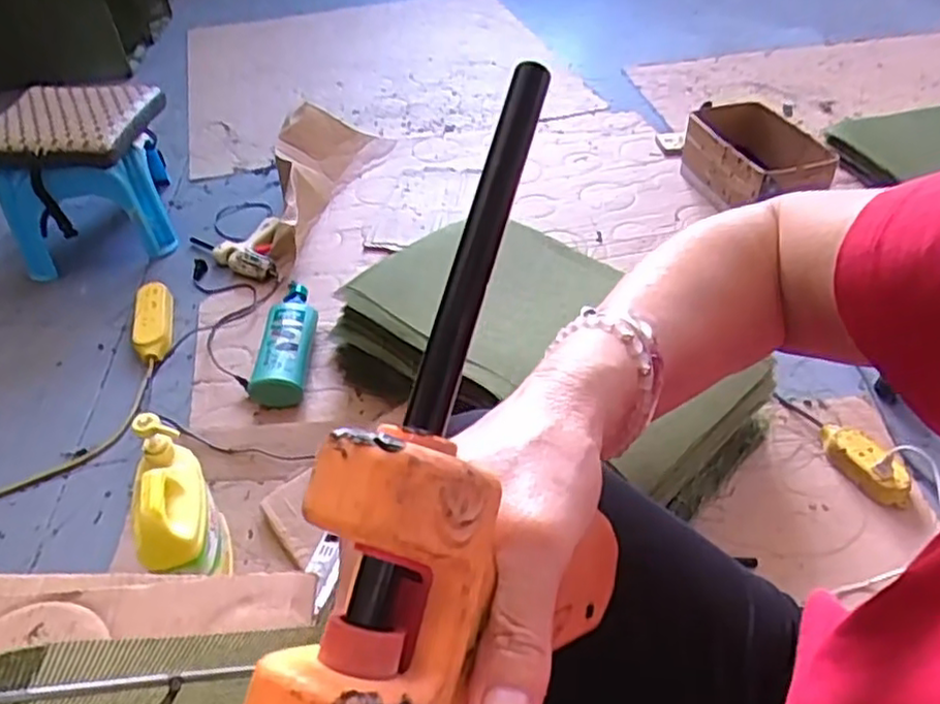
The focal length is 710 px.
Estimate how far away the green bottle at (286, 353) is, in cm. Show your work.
Edges: (298, 283), (270, 408)
True size ≈ 22.0 cm
Size in the image = √((298 - 270)² + (408 - 283)²) = 128 px
Distance = focal length × true size / size in the image = 710 × 22.0 / 128 = 122.0 cm
